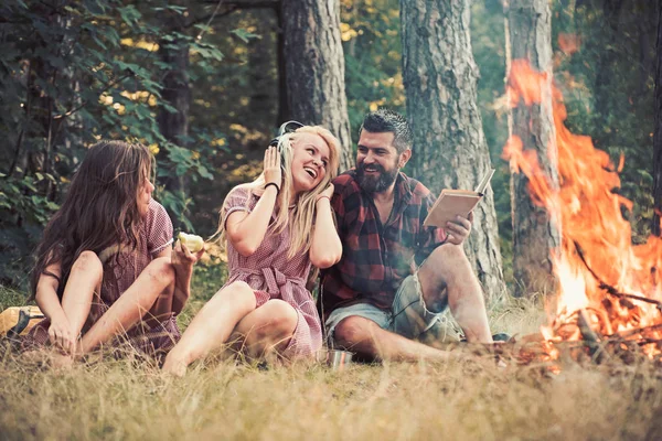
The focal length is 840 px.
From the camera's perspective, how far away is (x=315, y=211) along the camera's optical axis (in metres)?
4.75

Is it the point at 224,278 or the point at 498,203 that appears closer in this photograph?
the point at 224,278

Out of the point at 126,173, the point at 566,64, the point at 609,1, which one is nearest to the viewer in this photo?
the point at 126,173

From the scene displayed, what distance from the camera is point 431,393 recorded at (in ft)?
11.1

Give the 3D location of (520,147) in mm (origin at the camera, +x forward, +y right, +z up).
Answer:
(8273, 1866, 724)

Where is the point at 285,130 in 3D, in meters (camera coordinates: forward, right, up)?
(4.97, -0.27, 0.53)

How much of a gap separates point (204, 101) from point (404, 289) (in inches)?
429

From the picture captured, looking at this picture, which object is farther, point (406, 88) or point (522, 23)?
point (522, 23)

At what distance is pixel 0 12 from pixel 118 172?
119 inches

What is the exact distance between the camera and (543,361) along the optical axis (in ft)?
12.2

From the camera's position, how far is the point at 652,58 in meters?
10.2

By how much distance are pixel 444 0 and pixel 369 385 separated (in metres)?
3.85

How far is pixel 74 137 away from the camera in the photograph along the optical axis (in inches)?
325

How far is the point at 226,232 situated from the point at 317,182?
1.97ft

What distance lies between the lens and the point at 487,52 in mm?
17859

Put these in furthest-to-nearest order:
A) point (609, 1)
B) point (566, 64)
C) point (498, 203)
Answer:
point (498, 203) → point (566, 64) → point (609, 1)

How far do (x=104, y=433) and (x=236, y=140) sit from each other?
12695 millimetres

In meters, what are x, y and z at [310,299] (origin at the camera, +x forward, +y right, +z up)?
(4.66, -0.11, -0.44)

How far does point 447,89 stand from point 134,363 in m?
3.65

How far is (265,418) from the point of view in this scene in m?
3.03

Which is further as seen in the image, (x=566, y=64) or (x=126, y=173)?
(x=566, y=64)

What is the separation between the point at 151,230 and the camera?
15.0 ft

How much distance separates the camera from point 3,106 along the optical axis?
267 inches
